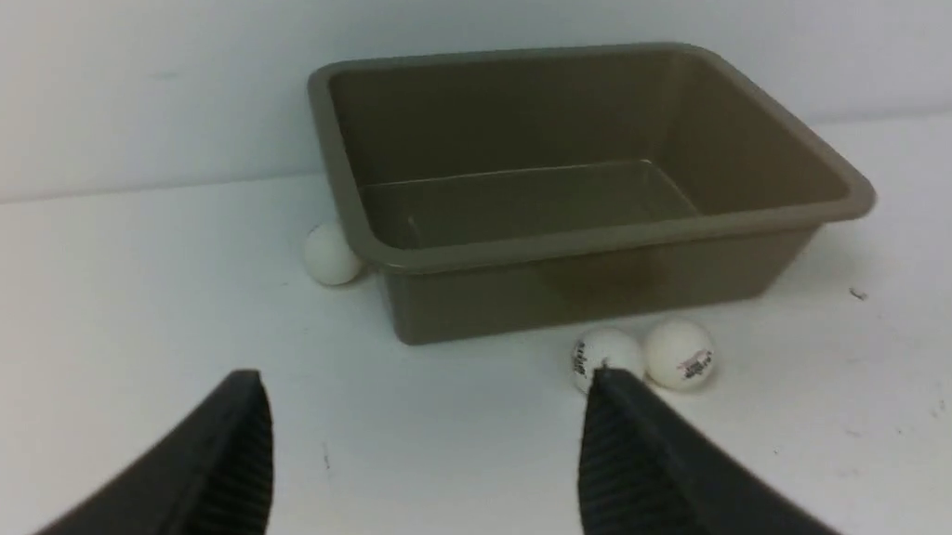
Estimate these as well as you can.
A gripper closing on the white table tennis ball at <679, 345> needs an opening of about 3.6 cm.
